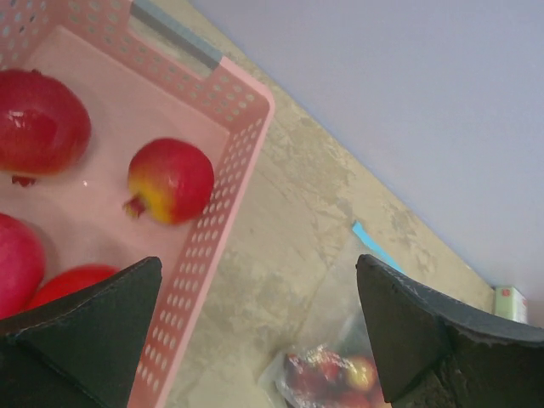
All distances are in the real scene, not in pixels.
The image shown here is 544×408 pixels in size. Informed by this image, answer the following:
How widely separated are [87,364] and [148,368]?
0.19m

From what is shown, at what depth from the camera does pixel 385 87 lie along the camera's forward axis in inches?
14.87

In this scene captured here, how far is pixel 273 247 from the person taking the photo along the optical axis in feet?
1.27

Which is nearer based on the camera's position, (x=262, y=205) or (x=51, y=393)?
(x=51, y=393)

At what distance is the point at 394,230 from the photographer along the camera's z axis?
508 millimetres

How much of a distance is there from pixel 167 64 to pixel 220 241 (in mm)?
175

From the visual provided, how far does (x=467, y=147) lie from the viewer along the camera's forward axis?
40.0 cm

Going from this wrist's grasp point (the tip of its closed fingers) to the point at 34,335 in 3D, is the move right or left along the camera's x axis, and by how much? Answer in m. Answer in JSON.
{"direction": "left", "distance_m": 0.043}

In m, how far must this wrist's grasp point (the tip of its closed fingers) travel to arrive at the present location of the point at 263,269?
0.23

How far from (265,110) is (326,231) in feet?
0.62

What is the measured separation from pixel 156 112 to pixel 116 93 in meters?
0.04

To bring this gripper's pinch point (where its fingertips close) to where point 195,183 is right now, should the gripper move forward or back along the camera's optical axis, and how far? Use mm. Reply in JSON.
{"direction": "forward", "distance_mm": 139}

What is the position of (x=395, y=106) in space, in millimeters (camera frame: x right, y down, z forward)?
(142, -120, 393)

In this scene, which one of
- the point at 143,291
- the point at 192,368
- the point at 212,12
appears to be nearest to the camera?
the point at 143,291

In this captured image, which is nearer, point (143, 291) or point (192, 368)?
point (143, 291)

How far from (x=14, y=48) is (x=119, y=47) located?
0.261ft

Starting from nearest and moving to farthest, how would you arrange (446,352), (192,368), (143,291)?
(446,352), (143,291), (192,368)

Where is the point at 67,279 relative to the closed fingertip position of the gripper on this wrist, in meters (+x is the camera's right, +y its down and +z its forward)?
(-0.134, 0.024, 0.075)

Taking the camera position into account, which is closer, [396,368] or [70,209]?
[396,368]

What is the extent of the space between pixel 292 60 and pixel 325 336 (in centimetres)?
33.7

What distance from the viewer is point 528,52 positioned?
292 millimetres

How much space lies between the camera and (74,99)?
24.5 cm

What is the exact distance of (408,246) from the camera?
1.703ft

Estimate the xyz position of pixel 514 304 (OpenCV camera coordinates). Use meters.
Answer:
(0.440, 0.180, 0.603)

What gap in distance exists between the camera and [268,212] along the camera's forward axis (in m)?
0.39

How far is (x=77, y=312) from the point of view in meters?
0.09

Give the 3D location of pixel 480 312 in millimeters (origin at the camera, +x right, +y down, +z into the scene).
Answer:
(53, 27, 85)
